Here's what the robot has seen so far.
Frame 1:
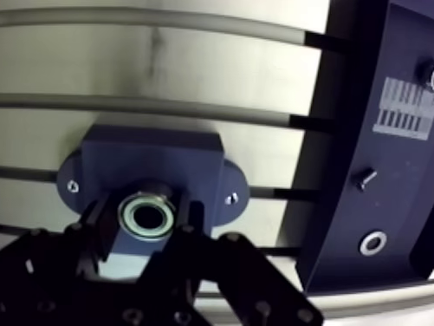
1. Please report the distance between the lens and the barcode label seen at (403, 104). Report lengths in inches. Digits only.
7.3
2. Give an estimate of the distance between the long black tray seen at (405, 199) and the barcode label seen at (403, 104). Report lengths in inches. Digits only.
3.0
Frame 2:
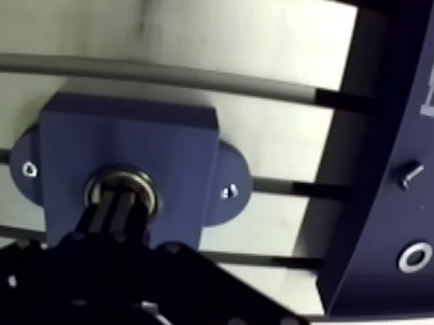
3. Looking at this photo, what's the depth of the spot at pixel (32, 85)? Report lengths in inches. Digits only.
6.9
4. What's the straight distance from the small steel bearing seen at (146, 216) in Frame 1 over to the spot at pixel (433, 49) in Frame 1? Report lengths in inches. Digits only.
8.0
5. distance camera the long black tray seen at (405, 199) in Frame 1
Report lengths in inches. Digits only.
8.7
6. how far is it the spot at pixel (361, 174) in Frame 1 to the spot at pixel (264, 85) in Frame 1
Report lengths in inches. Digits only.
3.5
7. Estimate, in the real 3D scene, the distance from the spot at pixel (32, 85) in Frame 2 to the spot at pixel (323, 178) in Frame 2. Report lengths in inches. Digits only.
5.9
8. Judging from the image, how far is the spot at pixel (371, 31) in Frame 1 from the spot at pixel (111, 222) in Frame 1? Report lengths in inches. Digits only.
6.5
